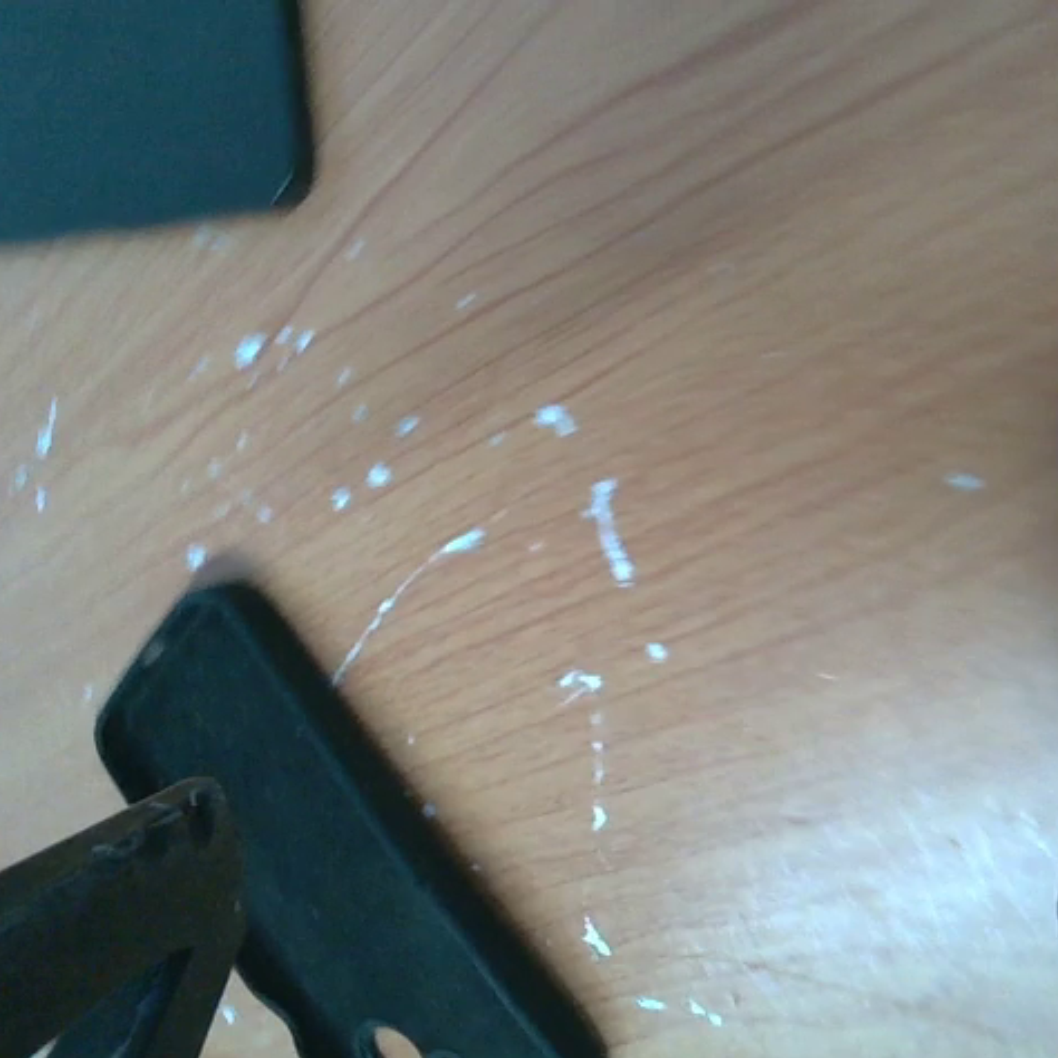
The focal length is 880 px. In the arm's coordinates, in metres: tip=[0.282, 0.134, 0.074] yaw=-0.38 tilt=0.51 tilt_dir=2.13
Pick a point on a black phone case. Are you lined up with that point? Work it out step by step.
Black phone case: pixel (373, 931)
Going straight down, the gripper lands at: (814, 646)
Error right in the image ≈ -0.103 m
Error up in the image ≈ -0.083 m
Image right, in the arm's axes = (cos(yaw), sin(yaw)) = (cos(-0.38), sin(-0.38)) = (0.929, -0.371)
Image up, in the arm's axes = (-sin(yaw), cos(yaw)) = (0.371, 0.929)
Move = error right × image right + error up × image up = -0.103 × (0.929, -0.371) + (-0.083) × (0.371, 0.929) = (-0.126, -0.039) m
New position = tip + move = (0.282, 0.134) + (-0.126, -0.039) = (0.156, 0.095) m
Distance to move = √((-0.126)² + (-0.039)²) = 0.132 m
Lined up (within 0.02 m)? 0.132 ≥ 0.02, so no
